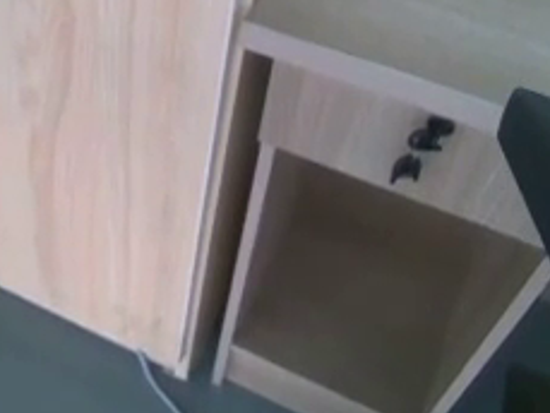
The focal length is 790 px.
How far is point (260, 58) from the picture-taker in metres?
0.637

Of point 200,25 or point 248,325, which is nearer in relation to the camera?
point 200,25

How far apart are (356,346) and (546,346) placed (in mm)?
300

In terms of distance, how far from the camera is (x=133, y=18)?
1.951 feet

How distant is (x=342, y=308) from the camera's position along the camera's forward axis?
1.026m

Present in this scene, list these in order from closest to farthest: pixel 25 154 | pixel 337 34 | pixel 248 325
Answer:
pixel 337 34 < pixel 25 154 < pixel 248 325

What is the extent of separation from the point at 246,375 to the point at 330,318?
12.6cm

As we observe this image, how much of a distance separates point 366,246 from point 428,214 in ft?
0.344

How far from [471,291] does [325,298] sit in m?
0.176

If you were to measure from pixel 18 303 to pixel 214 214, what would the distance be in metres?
0.436

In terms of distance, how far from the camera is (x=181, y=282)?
2.732 ft

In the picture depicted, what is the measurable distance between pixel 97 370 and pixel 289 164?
42.1cm

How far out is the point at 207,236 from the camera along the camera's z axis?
768mm

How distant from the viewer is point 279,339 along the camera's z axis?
3.234 ft

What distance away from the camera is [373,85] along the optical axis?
1.893 feet

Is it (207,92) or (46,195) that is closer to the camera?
(207,92)

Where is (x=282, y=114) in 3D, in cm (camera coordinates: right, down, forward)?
(0.4, -7.3, 63.6)

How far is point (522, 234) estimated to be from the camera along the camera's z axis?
654 mm

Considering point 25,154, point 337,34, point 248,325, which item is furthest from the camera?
point 248,325

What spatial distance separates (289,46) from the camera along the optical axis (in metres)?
0.576

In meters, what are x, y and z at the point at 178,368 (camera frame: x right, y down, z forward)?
(-0.120, 0.199, 0.979)

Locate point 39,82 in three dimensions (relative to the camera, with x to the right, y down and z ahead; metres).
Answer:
(-0.209, -0.110, 0.676)

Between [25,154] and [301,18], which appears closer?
[301,18]
